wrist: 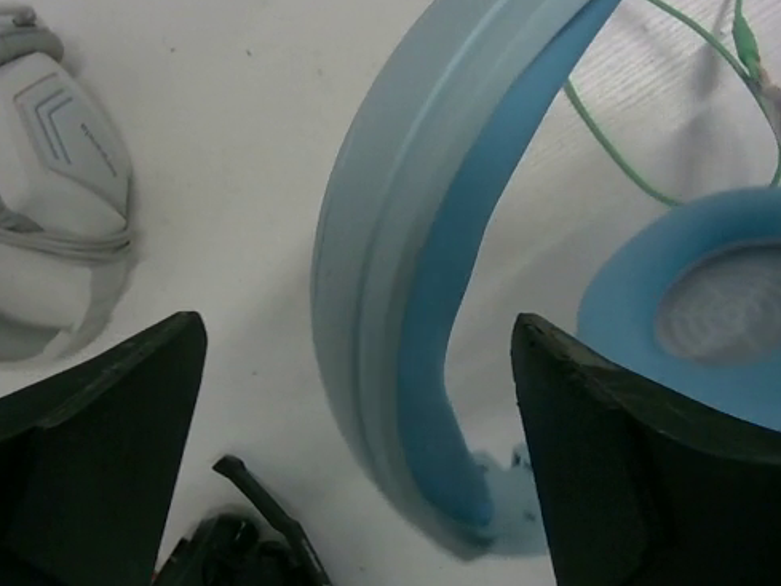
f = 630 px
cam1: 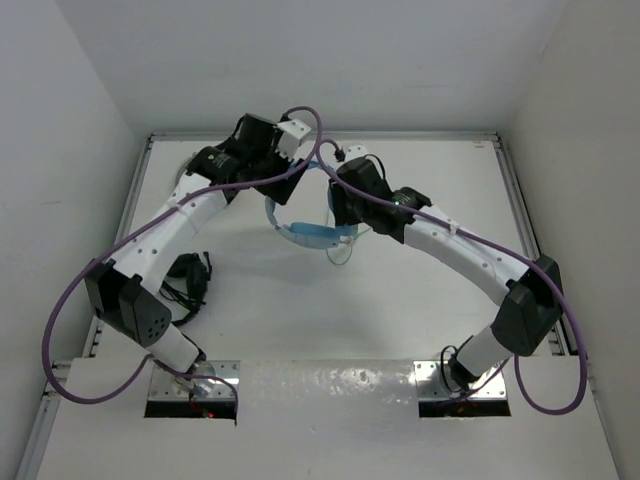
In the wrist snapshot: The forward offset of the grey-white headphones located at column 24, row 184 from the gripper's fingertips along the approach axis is 16.2cm.
